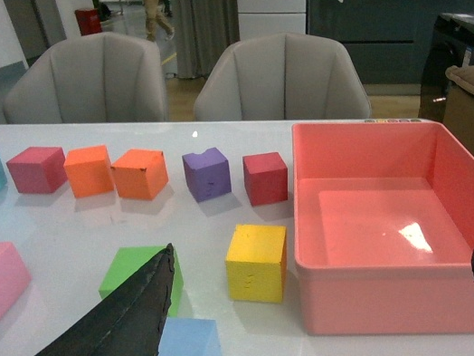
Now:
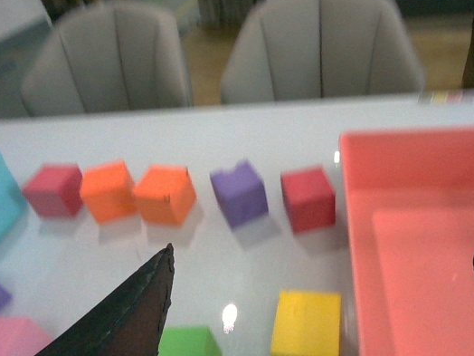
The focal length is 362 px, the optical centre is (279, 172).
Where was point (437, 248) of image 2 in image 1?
[370, 215]
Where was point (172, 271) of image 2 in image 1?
on the gripper
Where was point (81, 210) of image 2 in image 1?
[60, 187]
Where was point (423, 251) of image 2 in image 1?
[359, 217]
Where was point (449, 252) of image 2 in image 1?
[379, 218]
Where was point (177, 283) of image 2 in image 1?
[146, 239]
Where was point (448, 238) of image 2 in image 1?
[379, 209]
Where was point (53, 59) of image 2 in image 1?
[40, 75]
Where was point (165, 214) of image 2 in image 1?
[140, 187]
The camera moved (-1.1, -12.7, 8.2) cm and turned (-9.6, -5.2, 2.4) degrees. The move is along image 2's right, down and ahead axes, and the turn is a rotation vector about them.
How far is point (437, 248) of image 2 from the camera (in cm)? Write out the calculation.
Same point in image 1: (370, 215)
Lens distortion: small
Without the rotation = (370, 215) rotated by (9.6, 5.2, -2.4) degrees = (406, 150)
Parallax in y = 150 − 248 = -98 px
Pixels from centre = 150 − 172 = -22 px
Depth = (focal length × move down − pixels from centre × move ahead) / parallax = (362 × (-12.7) − (-22) × 8.2) / (-98) = (-4597.4 − (-180.4)) / (-98) = -4417 / (-98) = 45.1 cm
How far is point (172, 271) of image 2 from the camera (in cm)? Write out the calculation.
Same point in image 1: it moves with the camera, so can't triangulate
Depth by eye ≈ 10.4 cm
